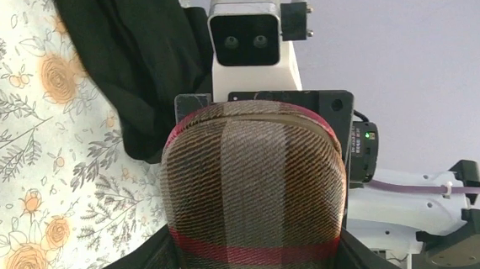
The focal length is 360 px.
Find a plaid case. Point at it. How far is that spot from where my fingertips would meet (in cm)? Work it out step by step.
Where the fingertips would meet: at (257, 228), depth ≈ 14.9 cm
Plaid case: at (252, 178), depth ≈ 10.8 cm
Ahead = object depth - fingertip depth = 10.8 - 14.9 = -4.1 cm
Right of the fingertips ≈ -0.1 cm
Down from the fingertips ≈ -2.0 cm
Straight-line distance = sqrt(ahead^2 + right^2 + down^2) = sqrt((-4.1)^2 + (-0.1)^2 + (-2.0)^2) = 4.6 cm
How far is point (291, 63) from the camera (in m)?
0.24
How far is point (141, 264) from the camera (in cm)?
9.8
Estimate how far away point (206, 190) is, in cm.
11.2
